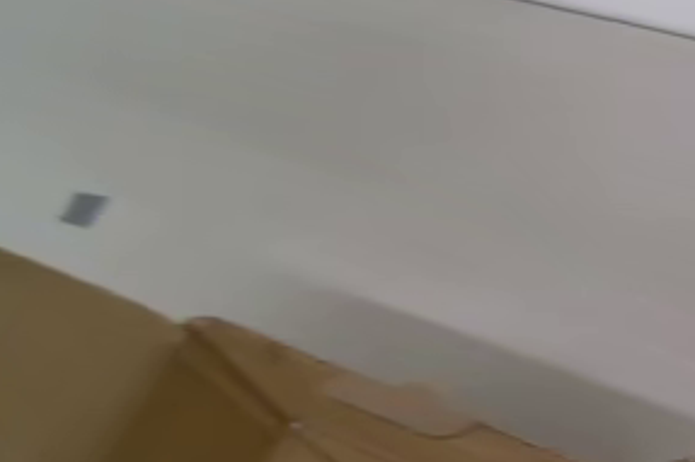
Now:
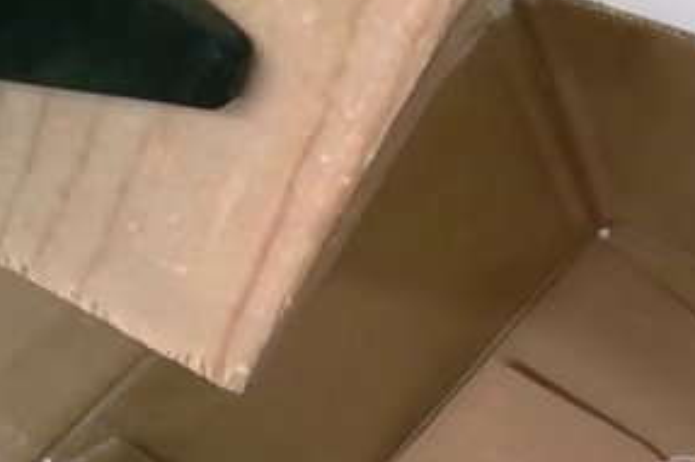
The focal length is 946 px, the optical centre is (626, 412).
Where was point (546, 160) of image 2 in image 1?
[235, 402]
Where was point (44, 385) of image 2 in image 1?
out of view
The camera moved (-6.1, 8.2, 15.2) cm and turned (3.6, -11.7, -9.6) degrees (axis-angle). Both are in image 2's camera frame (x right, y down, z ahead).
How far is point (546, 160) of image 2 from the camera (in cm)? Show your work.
Same point in image 1: (235, 402)
Lens distortion: small
Corrected for the turn = (235, 402) rotated by (-3.6, 11.7, 9.6) degrees = (447, 415)
Parallax in y = 415 − 160 = 255 px
Pixels from centre = 415 − 412 = 3 px
Depth = (focal length × move down − pixels from centre × move ahead) / parallax = (946 × 8.2 − 3 × 15.2) / 255 = (7757.2 − 45.6) / 255 = 7711.6 / 255 = 30.2 cm
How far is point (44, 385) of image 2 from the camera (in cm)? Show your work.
Same point in image 1: out of view, so can't triangulate
Depth ≈ 21.6 cm
